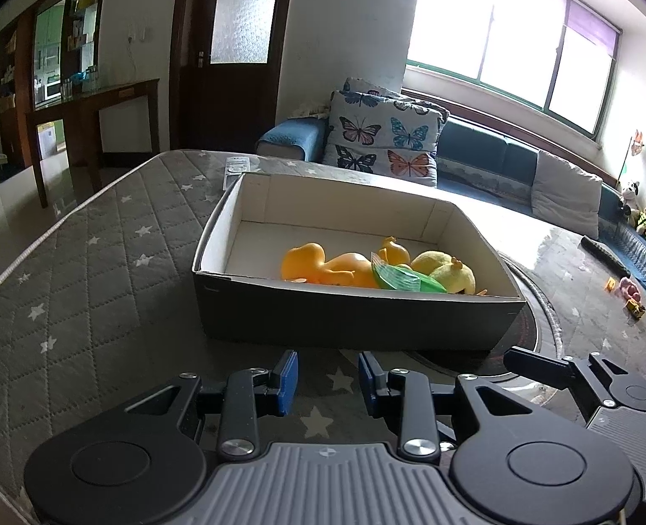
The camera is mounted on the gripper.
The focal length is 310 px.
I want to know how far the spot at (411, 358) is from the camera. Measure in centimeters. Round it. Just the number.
25
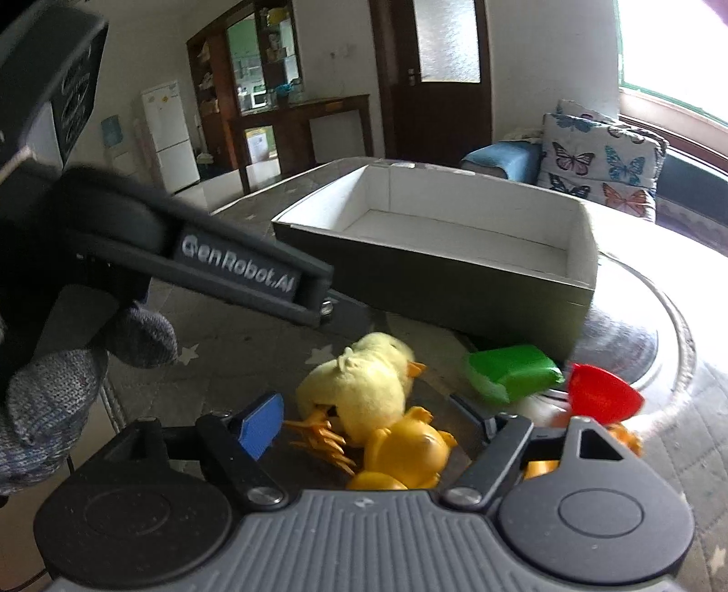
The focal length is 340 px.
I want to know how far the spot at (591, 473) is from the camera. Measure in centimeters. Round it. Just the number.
5
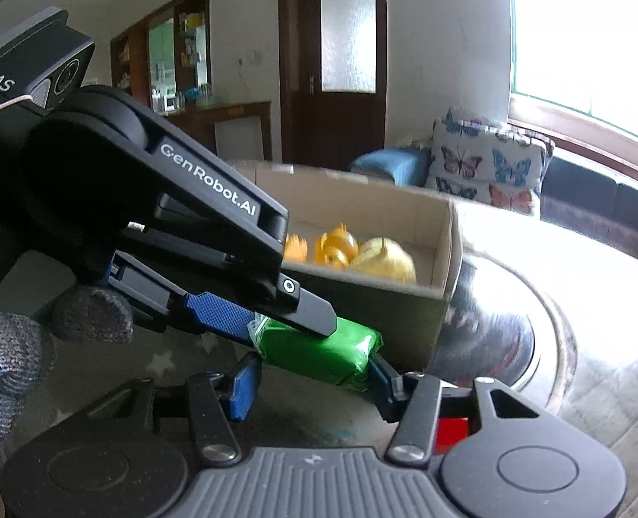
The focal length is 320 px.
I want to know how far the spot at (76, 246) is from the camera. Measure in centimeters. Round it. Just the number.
8
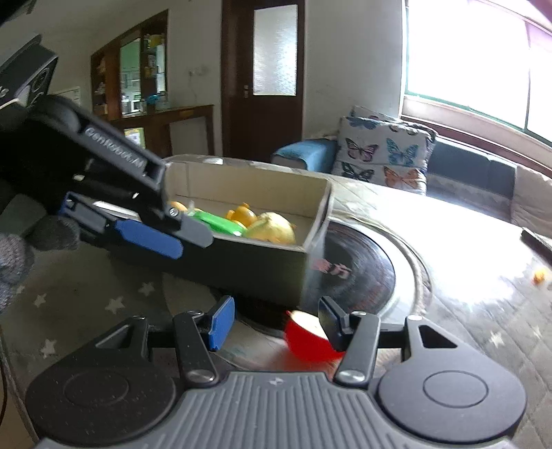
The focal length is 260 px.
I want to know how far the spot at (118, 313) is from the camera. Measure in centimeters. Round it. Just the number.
22
